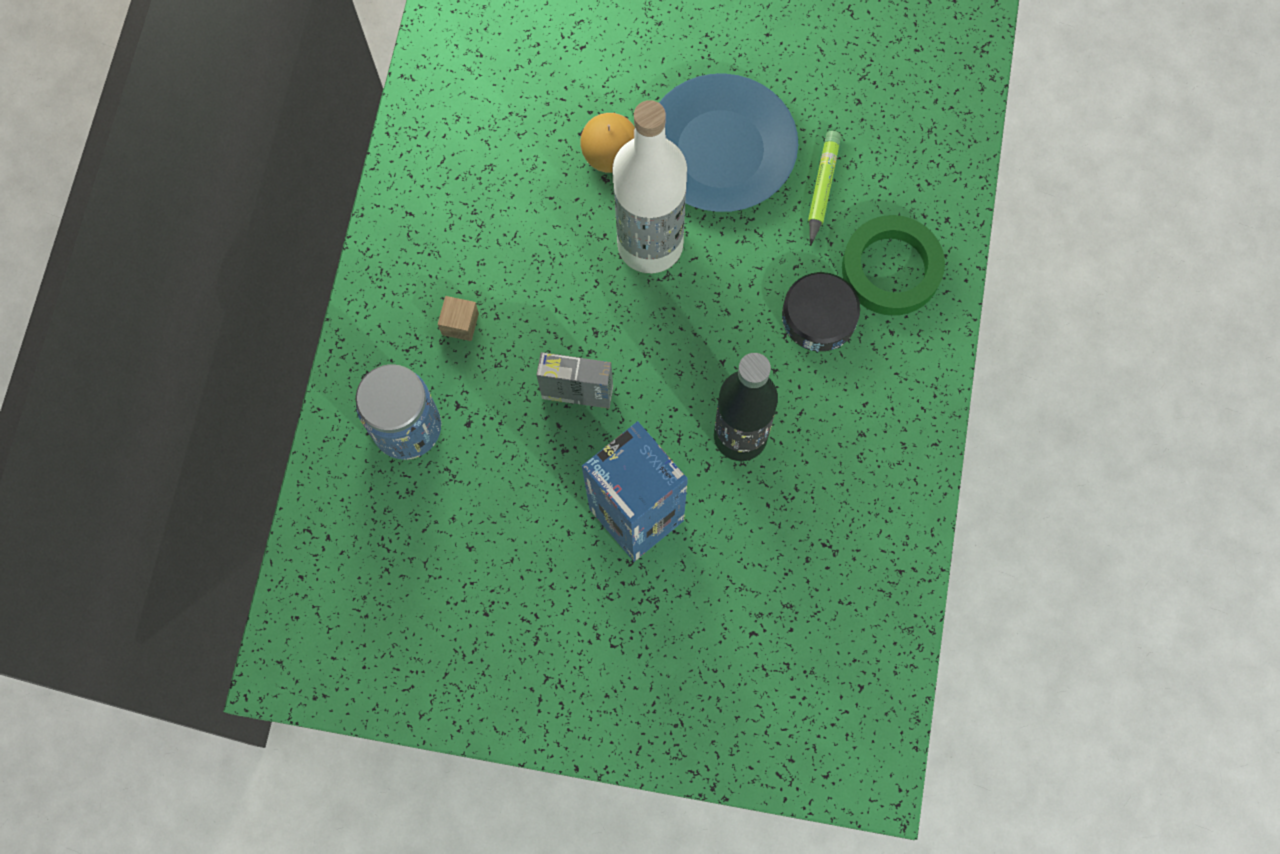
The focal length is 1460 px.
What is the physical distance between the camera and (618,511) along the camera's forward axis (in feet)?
4.615

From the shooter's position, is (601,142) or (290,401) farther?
(290,401)

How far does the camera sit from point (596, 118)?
166.0cm

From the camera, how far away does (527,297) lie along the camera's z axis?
1657 mm

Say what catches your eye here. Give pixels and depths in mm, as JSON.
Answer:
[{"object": "marker", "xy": [823, 183], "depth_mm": 1675}, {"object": "can", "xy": [820, 311], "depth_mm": 1611}]

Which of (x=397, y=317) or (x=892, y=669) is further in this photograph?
(x=397, y=317)

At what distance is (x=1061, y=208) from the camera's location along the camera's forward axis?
100.01 inches

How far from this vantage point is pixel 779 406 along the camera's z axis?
1617mm

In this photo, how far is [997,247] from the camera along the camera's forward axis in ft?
8.269

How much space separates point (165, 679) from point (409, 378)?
22.67 inches

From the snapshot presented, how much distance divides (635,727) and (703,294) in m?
0.490

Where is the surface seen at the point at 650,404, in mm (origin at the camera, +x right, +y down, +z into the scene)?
(12, -25, 1619)

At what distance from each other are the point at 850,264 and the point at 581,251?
307 mm

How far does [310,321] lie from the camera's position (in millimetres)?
2144

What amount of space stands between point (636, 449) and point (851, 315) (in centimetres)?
34.2

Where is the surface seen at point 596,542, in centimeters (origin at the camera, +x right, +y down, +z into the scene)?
(-4.7, 12.5, 157.5)

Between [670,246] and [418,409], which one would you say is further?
[670,246]

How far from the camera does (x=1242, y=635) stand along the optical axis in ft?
7.632
